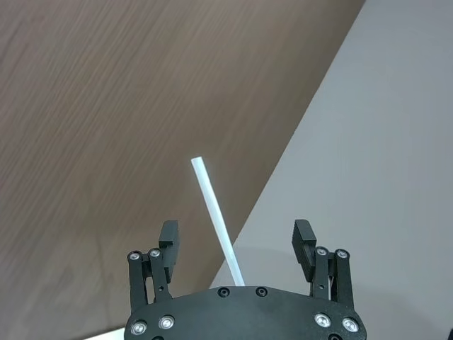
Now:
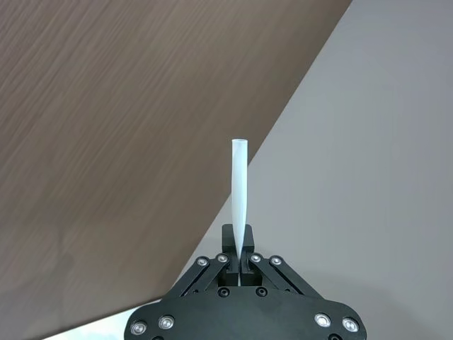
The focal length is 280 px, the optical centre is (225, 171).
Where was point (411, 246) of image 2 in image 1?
[440, 245]
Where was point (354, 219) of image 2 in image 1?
[379, 220]
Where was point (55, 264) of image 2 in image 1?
[102, 269]
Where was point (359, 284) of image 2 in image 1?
[388, 286]
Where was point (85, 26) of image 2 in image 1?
[118, 72]
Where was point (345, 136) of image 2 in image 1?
[363, 140]
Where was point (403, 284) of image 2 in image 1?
[435, 284]
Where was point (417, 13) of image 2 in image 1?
[426, 14]
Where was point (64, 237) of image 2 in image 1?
[108, 245]
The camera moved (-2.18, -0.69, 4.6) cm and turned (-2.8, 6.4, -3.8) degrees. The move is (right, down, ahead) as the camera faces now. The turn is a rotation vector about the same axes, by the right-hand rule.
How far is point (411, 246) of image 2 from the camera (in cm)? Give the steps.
In image 1: (440, 245)
Lens distortion: small
Without the rotation = (440, 245) rotated by (2.8, -6.4, 3.8) degrees = (388, 238)
Disparity in x = 388 - 411 = -23 px
Pixels from centre = 388 - 225 = 163 px
Depth = (focal length * move right - pixels from centre * move ahead) / disparity = (280 * (-2.18) - 163 * 4.6) / (-23) = (-610.4 - 749.8) / (-23) = -1360.2 / (-23) = 59.1 cm
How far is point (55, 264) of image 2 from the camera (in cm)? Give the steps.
In image 1: (102, 269)
Lens distortion: small
Without the rotation = (102, 269) rotated by (2.8, -6.4, 3.8) degrees = (59, 249)
Disparity in y = 249 - 264 = -15 px
Pixels from centre = 249 - 171 = 78 px
Depth = (focal length * move down - pixels from centre * move ahead) / disparity = (280 * (-0.69) - 78 * 4.6) / (-15) = (-193.2 - 358.8) / (-15) = -552 / (-15) = 36.8 cm
